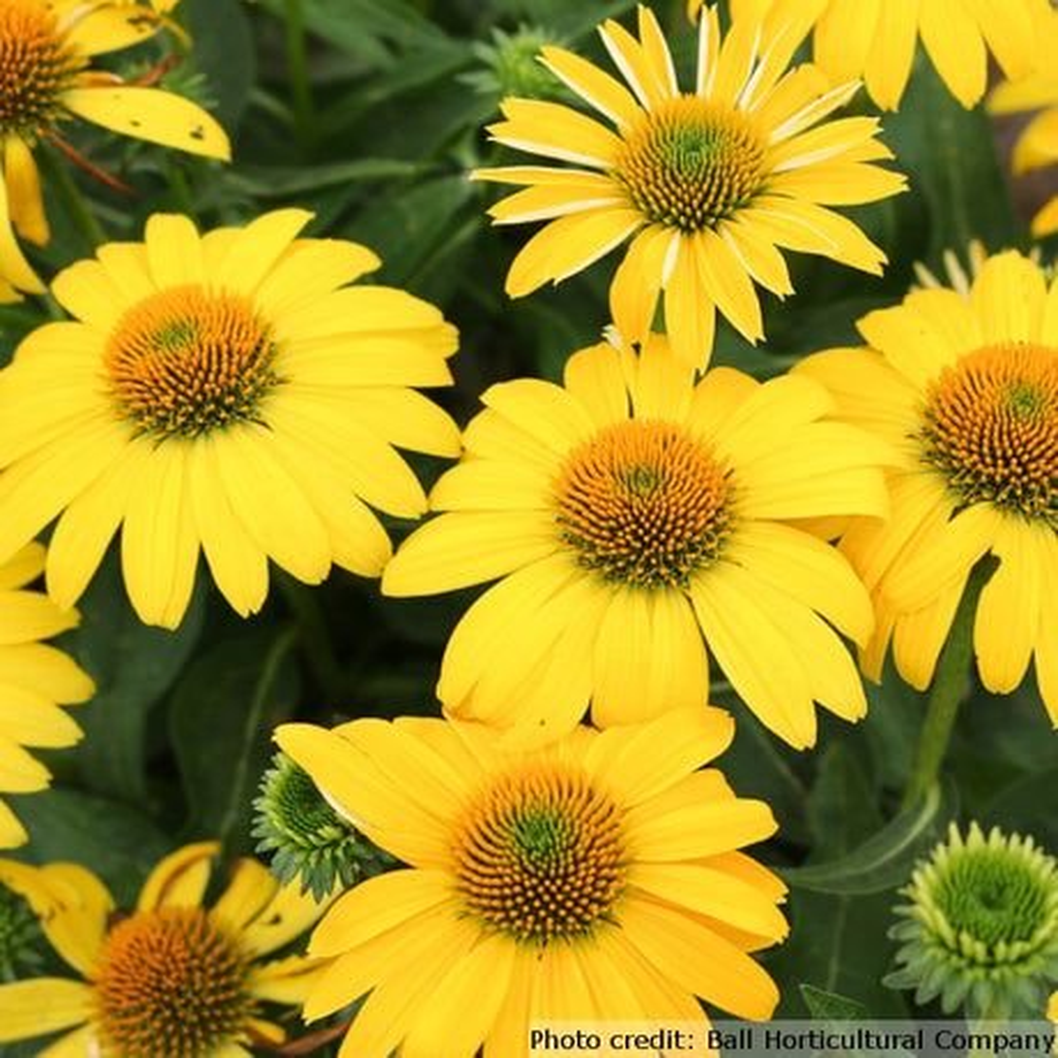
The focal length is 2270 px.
Looking at the spot at pixel <530, 474> and the spot at pixel <412, 610>, the one further back is the spot at pixel <412, 610>.
The distance from the camera to the drooping petal seen at <150, 118> is 41.1 centimetres.
In this photo, of the spot at pixel <97, 601> and the spot at pixel <539, 449>, the one closer to the camera is the spot at pixel <539, 449>.
The drooping petal seen at <150, 118> and the spot at pixel <412, 610> are 11.2 centimetres apart.
